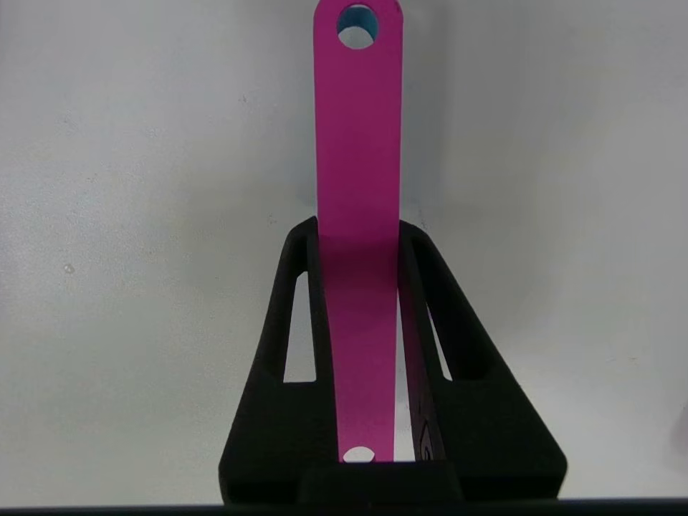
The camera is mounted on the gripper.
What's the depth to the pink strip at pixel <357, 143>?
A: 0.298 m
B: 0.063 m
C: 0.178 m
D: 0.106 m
D
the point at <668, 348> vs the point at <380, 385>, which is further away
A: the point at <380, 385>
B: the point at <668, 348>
B
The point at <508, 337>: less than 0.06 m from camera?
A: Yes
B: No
B
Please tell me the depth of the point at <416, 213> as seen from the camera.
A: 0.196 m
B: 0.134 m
B
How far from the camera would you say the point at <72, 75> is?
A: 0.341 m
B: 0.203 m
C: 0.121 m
C
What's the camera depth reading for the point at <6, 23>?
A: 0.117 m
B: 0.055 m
A
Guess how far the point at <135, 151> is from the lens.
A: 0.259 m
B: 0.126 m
B
